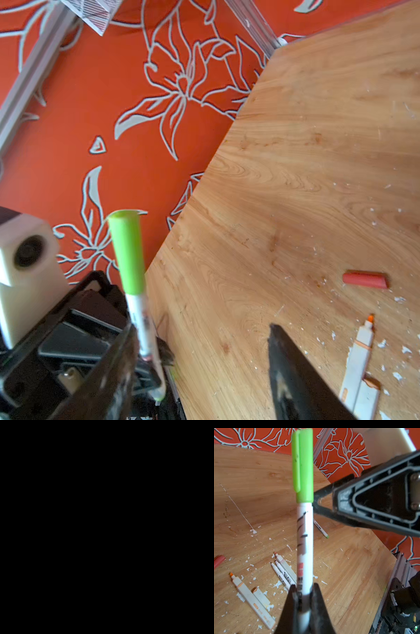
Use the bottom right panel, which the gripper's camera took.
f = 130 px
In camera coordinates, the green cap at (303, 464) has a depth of 7.5 cm.
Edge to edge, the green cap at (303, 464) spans 1.2 cm.
